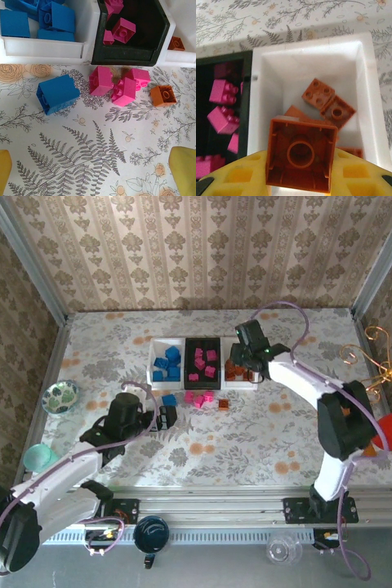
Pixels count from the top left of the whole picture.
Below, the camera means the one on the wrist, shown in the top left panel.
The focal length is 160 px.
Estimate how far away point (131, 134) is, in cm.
23.5
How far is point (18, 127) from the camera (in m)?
0.182
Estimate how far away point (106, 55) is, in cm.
22.3
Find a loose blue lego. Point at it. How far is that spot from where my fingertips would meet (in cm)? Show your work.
Where the fingertips would meet: pixel (89, 156), depth ≈ 9.4 cm
Loose blue lego: pixel (57, 93), depth ≈ 18.1 cm
Ahead = object depth − fingertip depth = 18.1 − 9.4 = 8.7 cm
Right of the fingertips ≈ -3.5 cm
Down from the fingertips ≈ -4.0 cm
Distance = √(ahead² + right² + down²) = √(8.7² + (-3.5)² + (-4.0)²) = 10.2 cm
